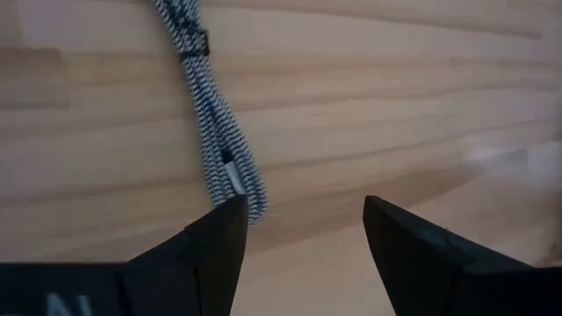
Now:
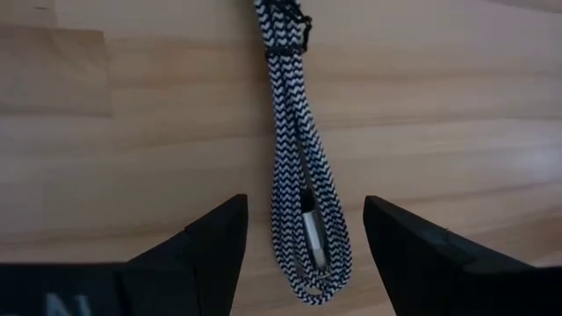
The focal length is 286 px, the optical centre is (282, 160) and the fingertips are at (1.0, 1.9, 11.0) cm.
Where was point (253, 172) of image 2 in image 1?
[184, 143]
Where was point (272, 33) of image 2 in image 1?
[182, 43]
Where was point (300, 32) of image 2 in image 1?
[203, 40]
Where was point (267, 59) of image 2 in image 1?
[181, 62]
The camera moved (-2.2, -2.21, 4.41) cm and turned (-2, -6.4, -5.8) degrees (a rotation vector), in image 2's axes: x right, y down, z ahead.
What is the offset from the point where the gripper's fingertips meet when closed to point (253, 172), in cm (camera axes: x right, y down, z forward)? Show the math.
Match in image 1: (184, 143)
Lens distortion: small
With the camera's turn undone = (184, 143) rotated by (2, 6.4, 5.8) degrees = (221, 126)
Parallax in y = 126 - 172 = -46 px
Pixels from centre = 126 - 160 = -34 px
Depth = (focal length * move down - pixels from centre * move ahead) / parallax = (286 * (-2.21) - (-34) * 4.41) / (-46) = (-632.06 - (-149.94)) / (-46) = -482.12 / (-46) = 10.5 cm
Right of the camera = (x - centre x) * depth / focal length = (253 - 282) * 10.5 / 286 = -1.1 cm
Down from the camera = (y - centre y) * depth / focal length = (172 - 160) * 10.5 / 286 = 0.4 cm
From the fingertips = (right, down, depth) - fingertips = (-1.1, 0.4, 10.5) - (1.0, 1.9, 11.0) = (-2.1, -1.5, -0.5) cm
If I closed now, would that point be between the fingertips? maybe
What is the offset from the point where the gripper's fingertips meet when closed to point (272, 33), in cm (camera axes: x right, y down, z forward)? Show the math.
Match in image 1: (182, 43)
Lens distortion: small
With the camera's turn undone = (182, 43) rotated by (2, 6.4, 5.8) degrees = (228, 27)
Parallax in x = 228 - 272 = -44 px
Pixels from centre = 228 - 282 = -54 px
Depth = (focal length * move right - pixels from centre * move ahead) / parallax = (286 * (-2.2) - (-54) * 4.41) / (-44) = (-629.2 - (-238.14)) / (-44) = -391.06 / (-44) = 8.9 cm
Right of the camera = (x - centre x) * depth / focal length = (272 - 282) * 8.9 / 286 = -0.3 cm
Down from the camera = (y - centre y) * depth / focal length = (33 - 160) * 8.9 / 286 = -4.0 cm
From the fingertips = (right, down, depth) - fingertips = (-0.3, -4.0, 8.9) - (1.0, 1.9, 11.0) = (-1.3, -5.9, -2.1) cm
If I closed now, would that point be between the fingertips? no
